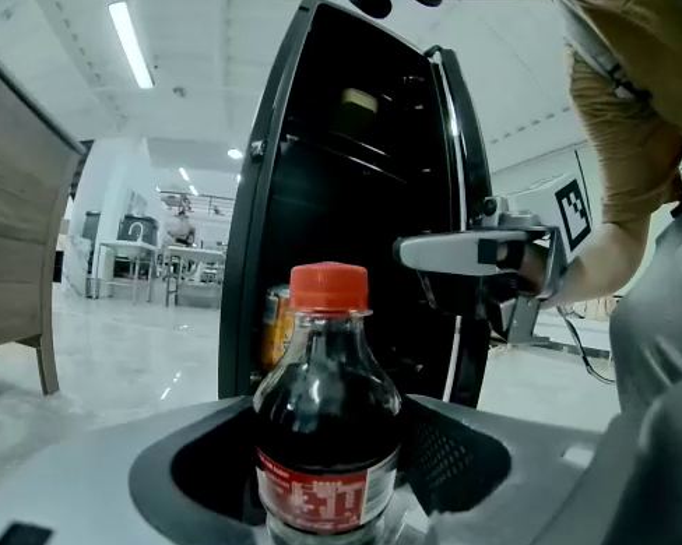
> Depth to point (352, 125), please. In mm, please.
About 550 mm.
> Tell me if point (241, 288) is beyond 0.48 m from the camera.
Nope.
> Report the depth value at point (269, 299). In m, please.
About 0.264 m.
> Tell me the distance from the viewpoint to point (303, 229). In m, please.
About 0.475 m.
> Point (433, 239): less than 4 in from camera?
Nope.
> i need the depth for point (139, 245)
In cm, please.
About 205.9 cm.
